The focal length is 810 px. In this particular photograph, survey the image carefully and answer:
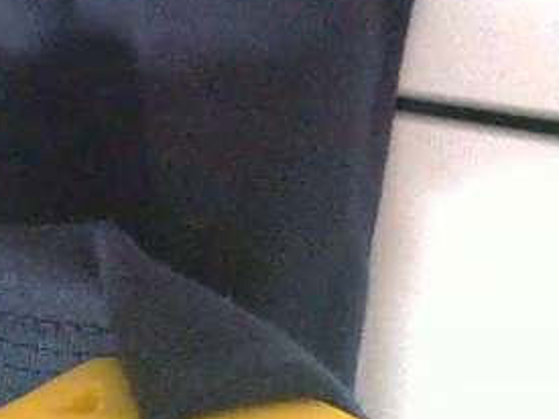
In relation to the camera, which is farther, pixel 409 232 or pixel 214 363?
pixel 409 232

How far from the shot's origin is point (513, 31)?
0.453ft

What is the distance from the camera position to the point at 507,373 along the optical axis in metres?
0.146

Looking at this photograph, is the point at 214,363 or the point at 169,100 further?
the point at 169,100

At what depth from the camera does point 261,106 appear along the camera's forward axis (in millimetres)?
143

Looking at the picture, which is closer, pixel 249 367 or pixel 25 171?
pixel 249 367

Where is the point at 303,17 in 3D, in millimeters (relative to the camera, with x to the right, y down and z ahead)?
(4, -34, 140)

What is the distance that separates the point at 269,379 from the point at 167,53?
0.082 m

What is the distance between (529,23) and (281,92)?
0.042 metres

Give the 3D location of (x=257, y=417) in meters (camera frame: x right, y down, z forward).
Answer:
(-0.002, 0.019, 0.077)

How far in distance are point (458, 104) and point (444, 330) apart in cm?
3.9

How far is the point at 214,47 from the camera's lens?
14.4 centimetres

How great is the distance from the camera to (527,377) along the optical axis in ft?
0.477

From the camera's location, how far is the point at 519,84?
5.47 inches

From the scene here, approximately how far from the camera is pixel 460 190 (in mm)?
144

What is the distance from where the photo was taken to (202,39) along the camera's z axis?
144mm

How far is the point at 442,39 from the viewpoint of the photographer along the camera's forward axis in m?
0.141

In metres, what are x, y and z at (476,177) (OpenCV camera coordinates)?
(0.032, -0.006, 0.143)

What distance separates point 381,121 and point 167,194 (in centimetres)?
4.1

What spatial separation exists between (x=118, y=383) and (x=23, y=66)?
0.090 m

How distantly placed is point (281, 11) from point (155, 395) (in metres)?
0.082
